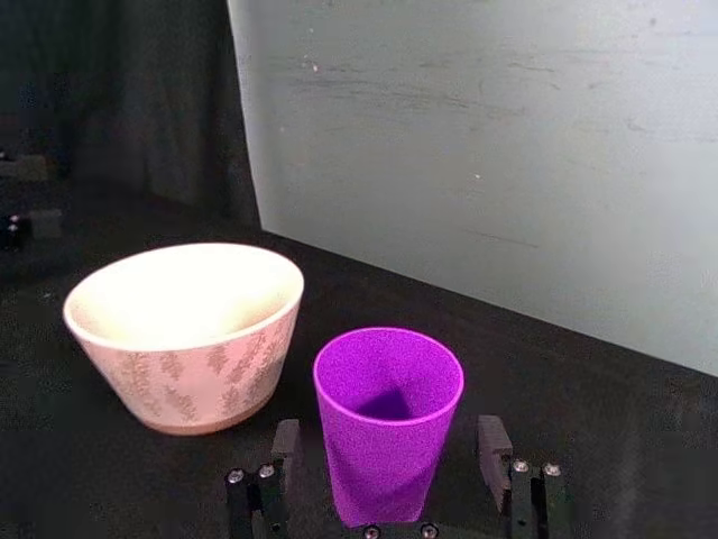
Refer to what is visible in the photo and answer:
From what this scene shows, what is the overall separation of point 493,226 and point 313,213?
1.219 feet

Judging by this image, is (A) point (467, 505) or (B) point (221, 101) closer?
(A) point (467, 505)

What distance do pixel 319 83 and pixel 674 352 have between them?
704 mm

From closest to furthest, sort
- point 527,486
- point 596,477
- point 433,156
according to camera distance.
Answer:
point 527,486 < point 596,477 < point 433,156

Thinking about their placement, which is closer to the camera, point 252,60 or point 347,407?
point 347,407

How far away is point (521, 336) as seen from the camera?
365 mm

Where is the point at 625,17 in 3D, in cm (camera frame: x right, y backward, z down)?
(31.3, -51.3, -29.6)

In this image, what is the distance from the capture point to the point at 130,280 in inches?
11.51

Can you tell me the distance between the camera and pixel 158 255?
30.7 cm

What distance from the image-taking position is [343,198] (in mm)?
846

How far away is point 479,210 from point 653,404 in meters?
0.44

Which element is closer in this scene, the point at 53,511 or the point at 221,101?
the point at 53,511

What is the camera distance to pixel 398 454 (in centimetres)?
16.7

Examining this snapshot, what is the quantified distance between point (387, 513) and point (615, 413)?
0.606 ft

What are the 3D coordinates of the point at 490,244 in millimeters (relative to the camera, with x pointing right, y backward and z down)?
(213, -709, -42)

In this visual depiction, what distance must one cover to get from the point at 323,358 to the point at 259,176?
2.696ft

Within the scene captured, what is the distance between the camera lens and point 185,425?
246mm

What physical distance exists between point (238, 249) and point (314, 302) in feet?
0.35

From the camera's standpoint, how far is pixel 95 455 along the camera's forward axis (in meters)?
0.25

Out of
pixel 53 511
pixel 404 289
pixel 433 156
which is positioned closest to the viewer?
pixel 53 511

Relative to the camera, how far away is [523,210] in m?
0.66

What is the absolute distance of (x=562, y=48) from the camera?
1.835 feet

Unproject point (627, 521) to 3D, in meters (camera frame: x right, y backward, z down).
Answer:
(0.138, -0.224, 0.129)
